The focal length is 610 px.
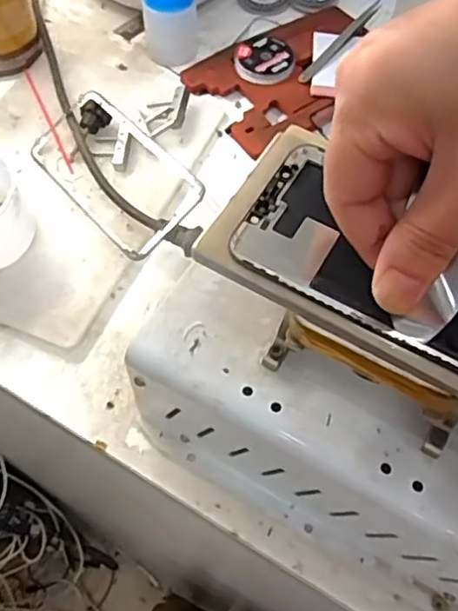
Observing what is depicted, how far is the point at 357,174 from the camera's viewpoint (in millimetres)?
205

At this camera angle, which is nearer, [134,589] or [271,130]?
[271,130]

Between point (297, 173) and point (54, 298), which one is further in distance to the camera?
point (54, 298)

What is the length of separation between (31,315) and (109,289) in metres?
0.050

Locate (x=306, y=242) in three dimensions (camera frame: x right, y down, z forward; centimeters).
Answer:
(3.1, -2.5, 24.2)

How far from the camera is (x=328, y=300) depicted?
0.751ft

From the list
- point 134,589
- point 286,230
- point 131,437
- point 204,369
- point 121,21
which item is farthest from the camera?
point 134,589

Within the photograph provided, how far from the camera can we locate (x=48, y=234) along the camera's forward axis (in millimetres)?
419

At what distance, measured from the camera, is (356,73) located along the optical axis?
188 millimetres

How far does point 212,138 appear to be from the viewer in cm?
47.6

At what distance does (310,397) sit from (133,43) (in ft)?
1.276

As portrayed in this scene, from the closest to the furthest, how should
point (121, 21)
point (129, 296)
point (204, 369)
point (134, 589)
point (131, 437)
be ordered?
point (204, 369), point (131, 437), point (129, 296), point (121, 21), point (134, 589)

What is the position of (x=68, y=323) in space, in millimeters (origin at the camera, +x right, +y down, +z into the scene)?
(-99, 11, 383)

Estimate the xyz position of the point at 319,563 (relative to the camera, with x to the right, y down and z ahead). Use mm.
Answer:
(49, 138, 326)

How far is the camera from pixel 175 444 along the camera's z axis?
13.83 inches

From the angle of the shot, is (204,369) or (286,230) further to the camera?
(204,369)

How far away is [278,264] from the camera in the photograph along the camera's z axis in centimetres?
23.6

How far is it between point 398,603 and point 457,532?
0.271 ft

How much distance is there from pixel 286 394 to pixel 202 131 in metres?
0.267

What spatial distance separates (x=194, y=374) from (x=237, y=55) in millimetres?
316

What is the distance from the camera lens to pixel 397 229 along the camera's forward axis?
20.9 cm

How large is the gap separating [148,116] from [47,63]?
0.101 meters

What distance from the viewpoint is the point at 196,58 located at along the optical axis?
1.703ft
